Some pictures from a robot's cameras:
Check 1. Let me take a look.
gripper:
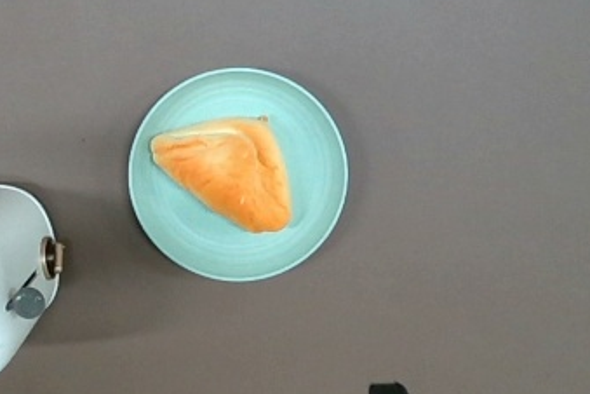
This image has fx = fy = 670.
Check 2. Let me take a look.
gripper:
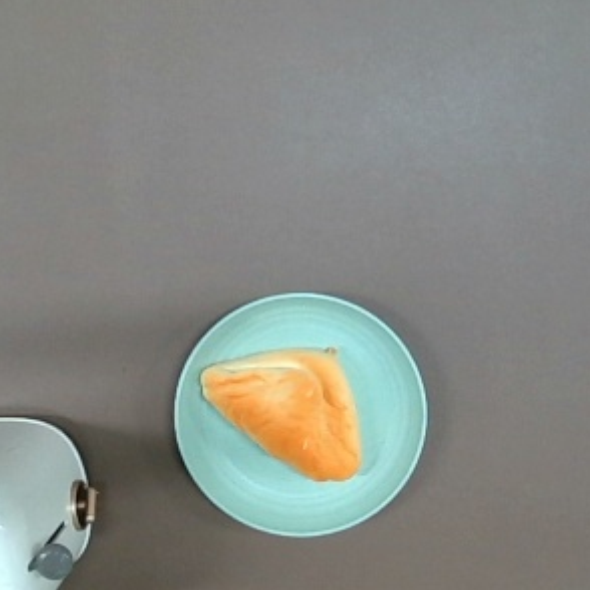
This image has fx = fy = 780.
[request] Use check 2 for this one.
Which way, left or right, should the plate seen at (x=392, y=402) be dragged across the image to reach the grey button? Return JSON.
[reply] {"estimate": "left"}
